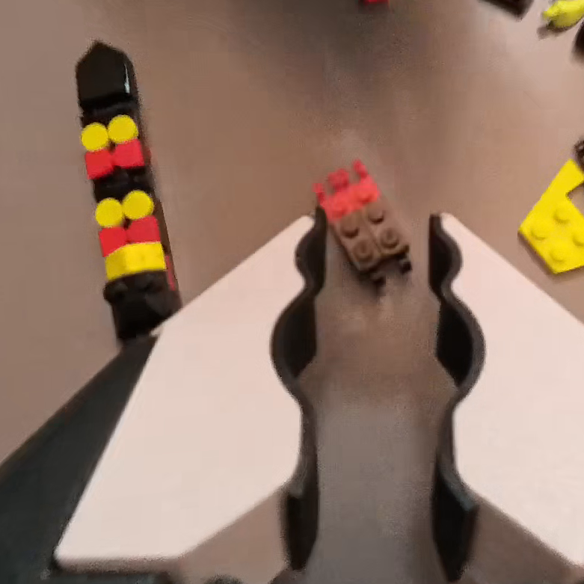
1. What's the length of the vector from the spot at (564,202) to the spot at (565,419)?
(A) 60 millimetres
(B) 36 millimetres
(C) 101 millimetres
C
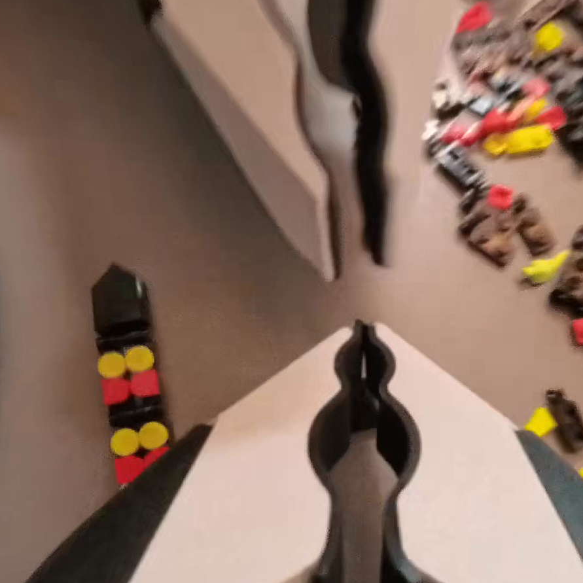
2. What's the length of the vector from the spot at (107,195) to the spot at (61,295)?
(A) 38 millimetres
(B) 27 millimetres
A
